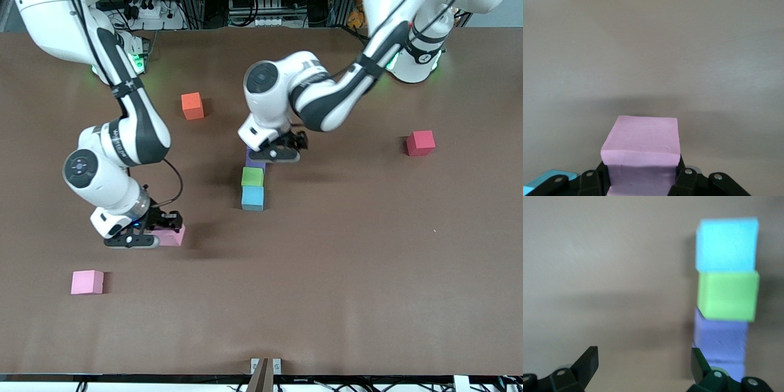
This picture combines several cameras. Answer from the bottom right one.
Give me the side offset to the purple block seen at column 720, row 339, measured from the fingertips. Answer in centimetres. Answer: 9.8 cm to the right
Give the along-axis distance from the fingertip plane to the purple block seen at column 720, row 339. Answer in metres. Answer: 0.044 m
